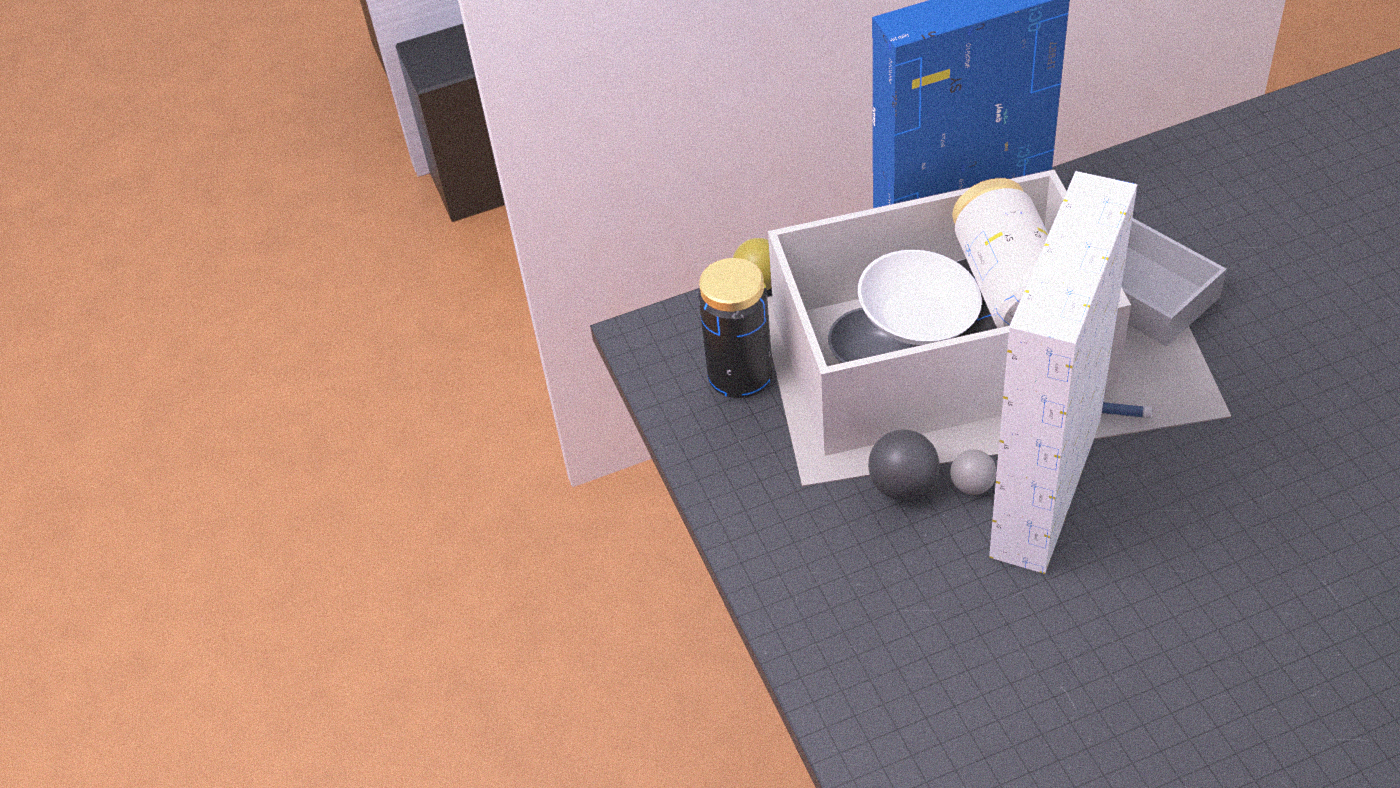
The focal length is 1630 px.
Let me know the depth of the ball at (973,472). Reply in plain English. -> Roughly 1.52 m from the viewpoint.
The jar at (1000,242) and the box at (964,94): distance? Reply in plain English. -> 0.16 m or so.
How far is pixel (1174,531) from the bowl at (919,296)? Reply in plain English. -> Close to 0.34 m.
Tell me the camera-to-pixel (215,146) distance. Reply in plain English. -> That's 3.00 m.
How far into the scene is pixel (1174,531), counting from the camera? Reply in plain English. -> Depth: 1.50 m.
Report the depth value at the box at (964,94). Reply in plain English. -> Depth: 1.61 m.
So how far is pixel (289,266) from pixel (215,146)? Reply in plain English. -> Roughly 0.38 m in a straight line.
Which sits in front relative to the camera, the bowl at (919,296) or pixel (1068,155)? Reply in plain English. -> The bowl at (919,296), I think.
